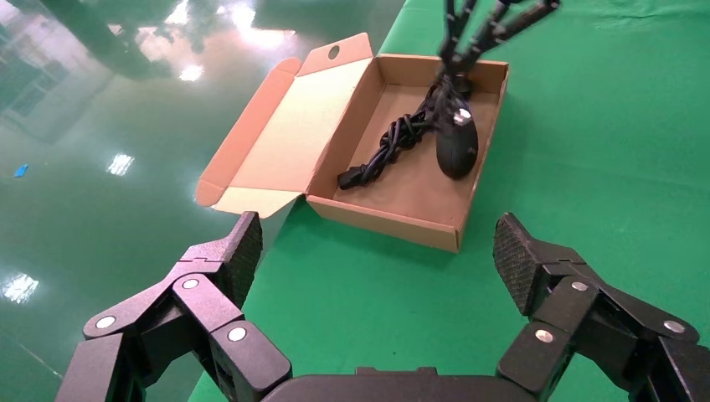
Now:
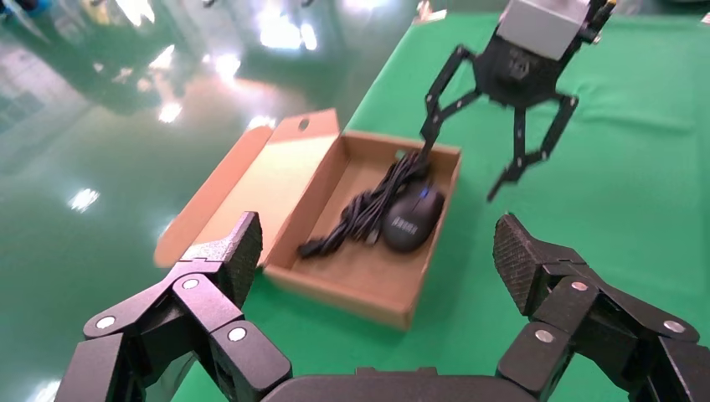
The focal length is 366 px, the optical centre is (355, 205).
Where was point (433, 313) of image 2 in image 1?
[486, 233]
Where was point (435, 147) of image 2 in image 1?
[479, 62]
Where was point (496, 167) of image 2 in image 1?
[548, 80]
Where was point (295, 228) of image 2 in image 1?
[333, 158]
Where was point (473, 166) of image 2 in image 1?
[522, 80]
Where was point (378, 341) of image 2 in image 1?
[430, 264]
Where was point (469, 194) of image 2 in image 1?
[518, 111]
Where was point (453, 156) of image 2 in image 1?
[500, 68]
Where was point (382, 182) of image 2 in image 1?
[421, 106]
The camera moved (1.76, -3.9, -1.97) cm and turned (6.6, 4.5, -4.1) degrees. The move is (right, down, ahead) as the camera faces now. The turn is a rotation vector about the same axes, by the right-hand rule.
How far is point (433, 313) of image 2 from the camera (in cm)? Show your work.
Match in image 1: (486, 233)
Lens distortion: small
With the camera's turn undone = (486, 233) rotated by (-6.6, -4.5, 4.1) degrees = (452, 283)
Shift in y = 283 - 313 = -30 px
Pixels from centre = 283 - 205 = 78 px
Depth = (focal length * move down - pixels from centre * move ahead) / shift = (366 * (-3.9) - 78 * (-1.97)) / (-30) = (-1427.4 - (-153.66)) / (-30) = -1273.74 / (-30) = 42.5 cm
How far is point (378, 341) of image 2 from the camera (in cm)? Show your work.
Match in image 1: (430, 264)
Lens distortion: small
With the camera's turn undone = (430, 264) rotated by (-6.6, -4.5, 4.1) degrees = (396, 312)
Shift in y = 312 - 341 = -29 px
Pixels from centre = 312 - 205 = 107 px
Depth = (focal length * move down - pixels from centre * move ahead) / shift = (366 * (-3.9) - 107 * (-1.97)) / (-29) = (-1427.4 - (-210.79)) / (-29) = -1216.61 / (-29) = 42.0 cm
